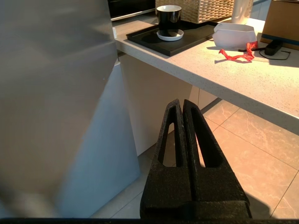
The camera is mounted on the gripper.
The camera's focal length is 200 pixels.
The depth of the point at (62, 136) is 751 mm.
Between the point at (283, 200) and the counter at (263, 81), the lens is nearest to the counter at (263, 81).
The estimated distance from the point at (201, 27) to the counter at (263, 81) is 416 mm.
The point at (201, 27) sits 820 mm from the camera.
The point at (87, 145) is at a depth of 839 mm.
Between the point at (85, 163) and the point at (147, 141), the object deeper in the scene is the point at (147, 141).
